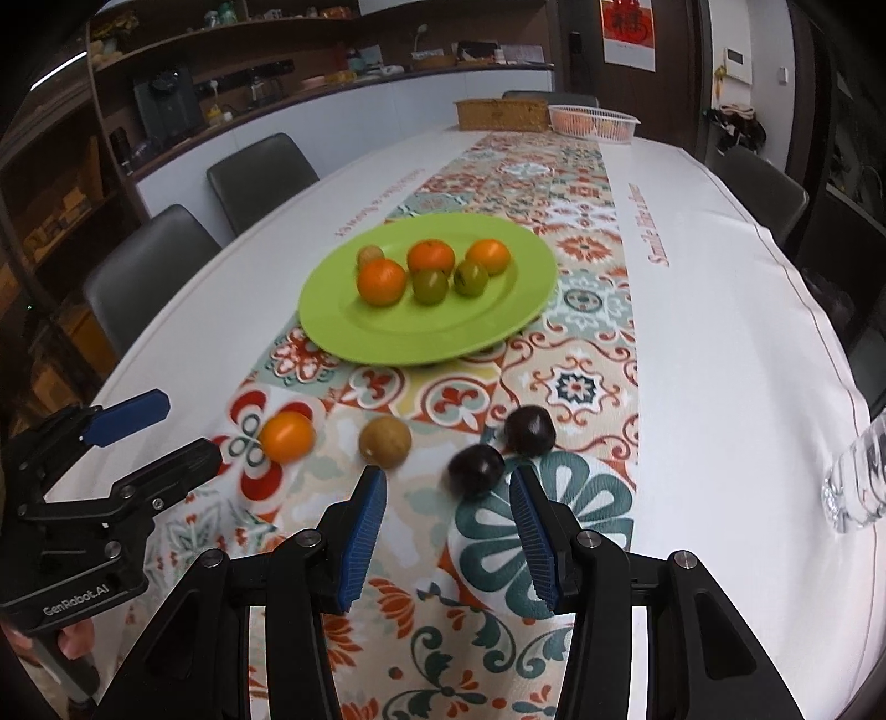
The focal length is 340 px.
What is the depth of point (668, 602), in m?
0.06
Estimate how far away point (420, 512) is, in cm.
16.9
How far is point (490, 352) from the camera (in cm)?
23.3
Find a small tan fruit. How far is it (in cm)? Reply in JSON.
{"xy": [386, 441], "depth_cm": 17.2}
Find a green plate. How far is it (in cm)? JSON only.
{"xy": [404, 333], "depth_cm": 24.6}
